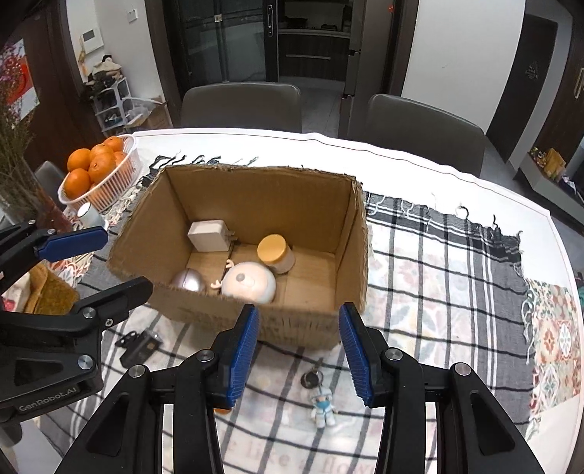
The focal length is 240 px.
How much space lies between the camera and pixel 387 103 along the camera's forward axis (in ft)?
1.681

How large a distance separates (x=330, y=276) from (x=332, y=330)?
0.147 metres

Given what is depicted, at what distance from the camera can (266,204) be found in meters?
0.287

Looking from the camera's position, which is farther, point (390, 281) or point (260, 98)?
point (260, 98)

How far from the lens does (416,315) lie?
0.293m

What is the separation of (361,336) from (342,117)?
1.731 meters

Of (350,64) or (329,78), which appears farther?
(329,78)

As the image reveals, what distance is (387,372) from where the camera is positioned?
0.063 metres

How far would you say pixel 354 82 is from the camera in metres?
1.280

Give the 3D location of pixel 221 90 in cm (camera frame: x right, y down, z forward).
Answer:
(-19.8, -41.0, 55.6)

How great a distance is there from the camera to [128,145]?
499 mm

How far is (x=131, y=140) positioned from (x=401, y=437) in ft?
2.309

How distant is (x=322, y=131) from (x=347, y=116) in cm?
39.8

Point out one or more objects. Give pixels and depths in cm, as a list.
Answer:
- silver dome (188, 281): 28.6 cm
- open cardboard box (288, 327): 19.0 cm
- yellow-lidded jar (275, 253): 29.9 cm
- table (469, 183): 47.1 cm
- white charger block (208, 235): 31.8 cm
- checked cloth (430, 292): 31.2 cm

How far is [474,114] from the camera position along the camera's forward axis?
942 millimetres

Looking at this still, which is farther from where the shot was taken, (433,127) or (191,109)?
(191,109)

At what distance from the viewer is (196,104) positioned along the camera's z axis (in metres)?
0.582

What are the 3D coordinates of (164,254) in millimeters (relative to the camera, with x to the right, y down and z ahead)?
(-165, 20, 278)
